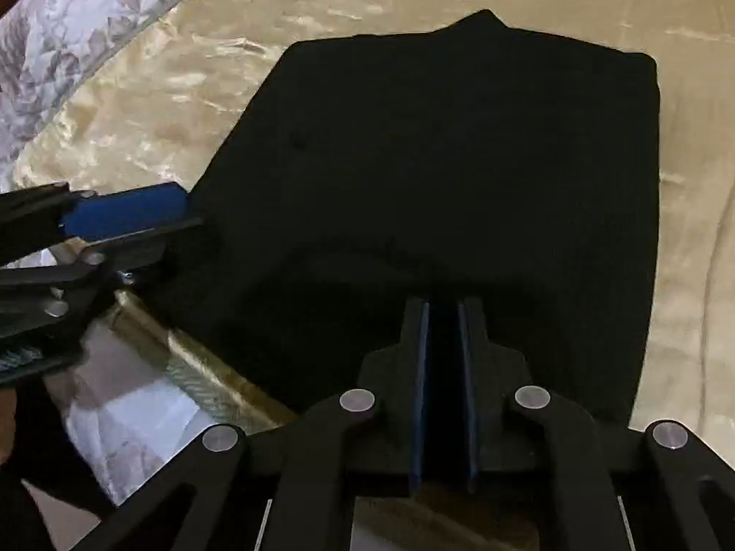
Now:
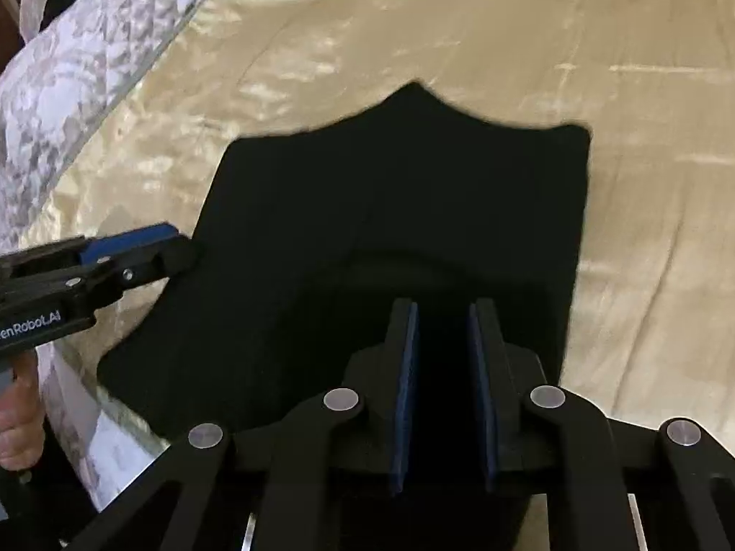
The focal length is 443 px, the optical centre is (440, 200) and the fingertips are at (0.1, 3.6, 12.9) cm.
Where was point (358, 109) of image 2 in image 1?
[422, 31]
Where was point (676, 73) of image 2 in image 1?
[725, 42]
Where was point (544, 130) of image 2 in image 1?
[617, 52]
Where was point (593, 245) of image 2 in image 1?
[667, 160]
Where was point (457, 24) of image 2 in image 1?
out of view
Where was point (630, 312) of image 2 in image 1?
[707, 216]
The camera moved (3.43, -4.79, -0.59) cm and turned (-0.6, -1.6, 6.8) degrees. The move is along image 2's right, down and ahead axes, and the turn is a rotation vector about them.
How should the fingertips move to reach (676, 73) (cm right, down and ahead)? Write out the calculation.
Match in image 1: (725, 42)
Lens distortion: too large to triangulate
Depth: about 22.1 cm
Right of the camera: about 13.6 cm
Down from the camera: about -7.3 cm
From the fingertips = (right, down, depth) - fingertips = (13.6, -7.3, 22.1) - (0.1, 3.6, 12.9) = (13.5, -10.9, 9.2) cm
Between the fingers? no
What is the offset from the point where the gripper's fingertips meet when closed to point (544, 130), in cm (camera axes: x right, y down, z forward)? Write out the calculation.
Match in image 1: (617, 52)
Lens distortion: too large to triangulate
Depth: about 20.1 cm
Right of the camera: about 4.9 cm
Down from the camera: about -3.2 cm
From the fingertips = (right, down, depth) - fingertips = (4.9, -3.2, 20.1) - (0.1, 3.6, 12.9) = (4.8, -6.8, 7.2) cm
Between the fingers? no
